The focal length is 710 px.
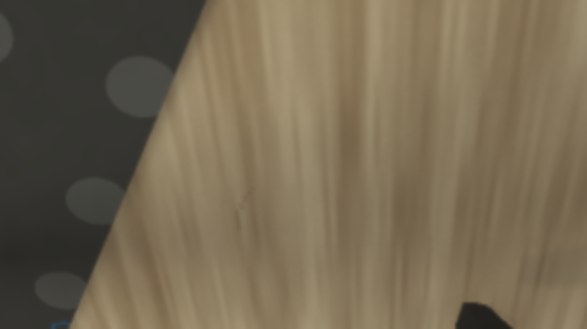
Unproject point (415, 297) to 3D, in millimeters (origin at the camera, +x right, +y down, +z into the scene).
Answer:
(17, 19, 106)

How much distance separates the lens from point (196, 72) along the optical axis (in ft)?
0.259

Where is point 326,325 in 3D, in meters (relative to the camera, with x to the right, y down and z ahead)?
(0.005, 0.024, 0.109)

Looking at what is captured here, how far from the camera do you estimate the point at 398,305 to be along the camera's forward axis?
0.107 m

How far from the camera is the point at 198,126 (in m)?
0.084

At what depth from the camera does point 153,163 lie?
0.087 metres

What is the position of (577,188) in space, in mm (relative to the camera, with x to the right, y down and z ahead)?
(35, 3, 94)

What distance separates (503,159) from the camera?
0.296 ft

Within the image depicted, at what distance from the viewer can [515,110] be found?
0.281 ft

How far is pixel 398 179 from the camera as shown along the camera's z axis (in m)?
0.091

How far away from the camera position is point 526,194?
9.4 centimetres

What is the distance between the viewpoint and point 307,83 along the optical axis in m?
0.081
